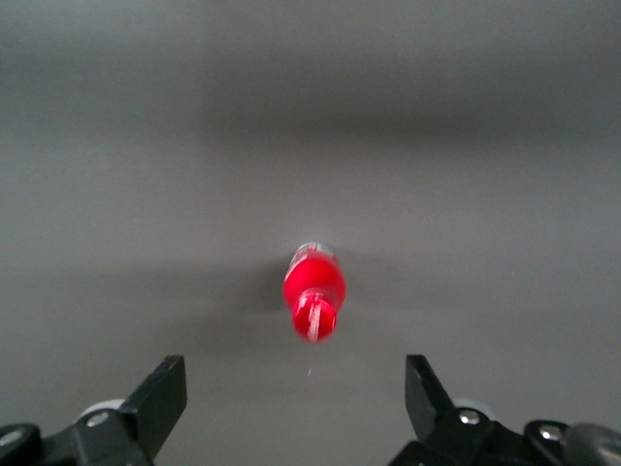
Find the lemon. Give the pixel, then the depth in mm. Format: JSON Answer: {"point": null, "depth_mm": null}
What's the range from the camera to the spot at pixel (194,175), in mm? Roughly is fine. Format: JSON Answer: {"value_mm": 393}
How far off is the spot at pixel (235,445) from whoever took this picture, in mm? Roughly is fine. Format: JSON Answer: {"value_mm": 427}
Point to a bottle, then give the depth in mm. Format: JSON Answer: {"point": [312, 287], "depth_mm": 265}
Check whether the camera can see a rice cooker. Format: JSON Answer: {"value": false}
